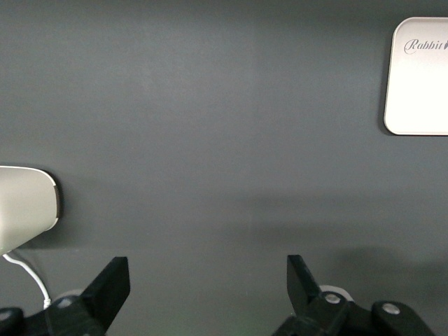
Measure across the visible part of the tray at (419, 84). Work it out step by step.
True size ≈ 22.8 cm
Opposite edges: (415, 17), (415, 135)
Size in the image = 135 − 17 = 118 px
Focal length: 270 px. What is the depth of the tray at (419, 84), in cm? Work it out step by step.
Depth = focal length × true size ÷ size in the image = 270 × 22.8 ÷ 118 = 52.2 cm
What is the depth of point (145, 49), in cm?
52.9
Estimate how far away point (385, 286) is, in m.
0.619
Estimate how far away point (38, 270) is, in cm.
60.9
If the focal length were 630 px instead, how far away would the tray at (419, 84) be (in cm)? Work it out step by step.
Depth = focal length × true size ÷ size in the image = 630 × 22.8 ÷ 118 = 121.7 cm
